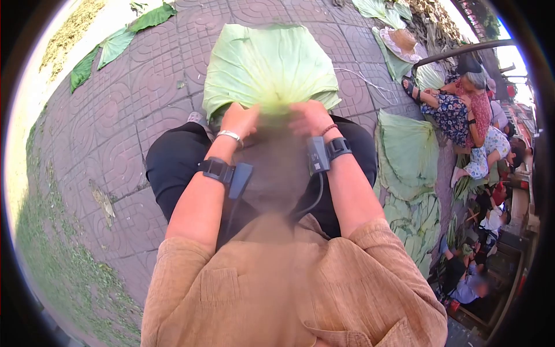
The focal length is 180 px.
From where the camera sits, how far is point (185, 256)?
20.1cm

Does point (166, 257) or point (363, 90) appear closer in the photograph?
point (166, 257)

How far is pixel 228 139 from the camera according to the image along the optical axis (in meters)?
0.310

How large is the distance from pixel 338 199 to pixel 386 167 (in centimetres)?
75.0

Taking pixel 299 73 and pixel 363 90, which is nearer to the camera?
pixel 299 73

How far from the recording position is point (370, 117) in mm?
843

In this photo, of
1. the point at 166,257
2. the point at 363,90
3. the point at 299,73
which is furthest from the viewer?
the point at 363,90

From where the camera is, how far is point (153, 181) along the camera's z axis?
0.283 meters

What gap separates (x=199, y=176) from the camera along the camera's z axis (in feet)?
0.941

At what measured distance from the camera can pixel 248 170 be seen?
1.050 ft

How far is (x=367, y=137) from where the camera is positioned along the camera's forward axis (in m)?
0.368

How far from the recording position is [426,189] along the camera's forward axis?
933 millimetres

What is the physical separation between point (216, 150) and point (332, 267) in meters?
0.278

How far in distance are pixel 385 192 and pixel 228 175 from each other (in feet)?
3.159

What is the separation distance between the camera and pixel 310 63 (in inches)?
17.85

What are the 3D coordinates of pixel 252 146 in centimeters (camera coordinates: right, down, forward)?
(-9.8, -11.9, 73.5)

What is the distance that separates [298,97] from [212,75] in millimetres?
252

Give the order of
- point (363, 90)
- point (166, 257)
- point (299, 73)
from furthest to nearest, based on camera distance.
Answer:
point (363, 90)
point (299, 73)
point (166, 257)

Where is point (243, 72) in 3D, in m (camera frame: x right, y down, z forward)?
(-0.086, -0.274, 0.417)

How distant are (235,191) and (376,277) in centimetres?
26.4

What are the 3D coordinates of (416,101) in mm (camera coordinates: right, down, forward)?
(1010, -523, 890)

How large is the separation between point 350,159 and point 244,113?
9.14 inches

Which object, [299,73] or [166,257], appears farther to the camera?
[299,73]
